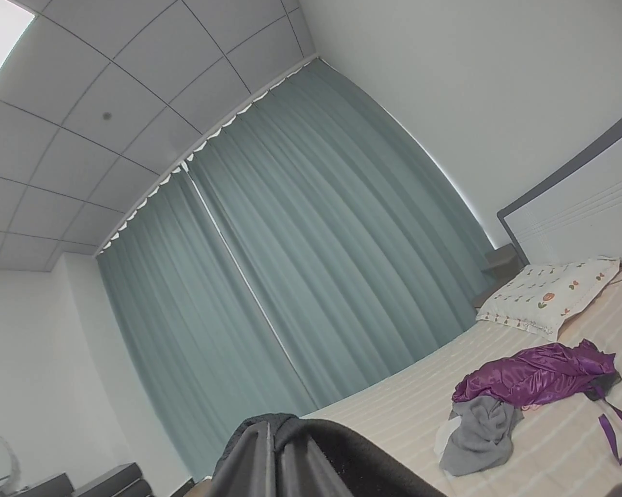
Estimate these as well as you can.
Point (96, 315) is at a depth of 2.0 m.
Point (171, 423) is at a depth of 1.8 m.
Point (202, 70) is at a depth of 1.7 m.
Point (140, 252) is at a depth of 2.2 m.
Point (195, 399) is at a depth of 1.8 m.
